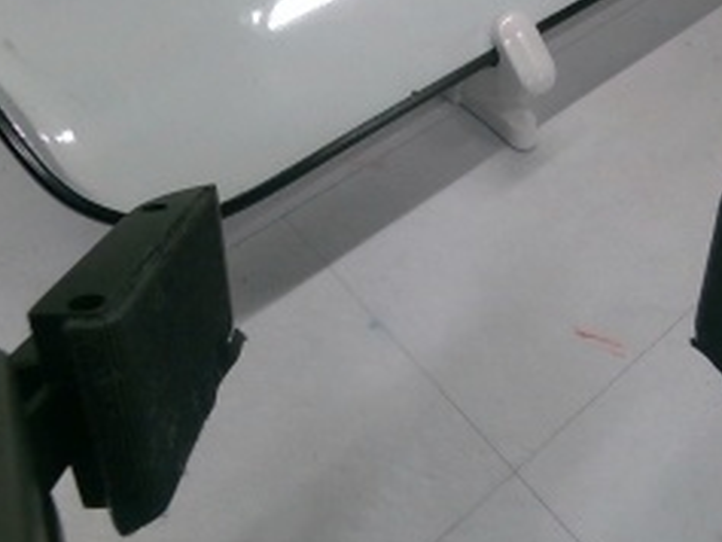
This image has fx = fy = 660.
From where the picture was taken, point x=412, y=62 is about 167 mm away.
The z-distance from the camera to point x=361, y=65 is 162 mm.
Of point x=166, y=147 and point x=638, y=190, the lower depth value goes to point x=166, y=147.
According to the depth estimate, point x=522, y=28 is 174 mm from the camera.
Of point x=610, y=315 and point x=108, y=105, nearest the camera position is point x=108, y=105.
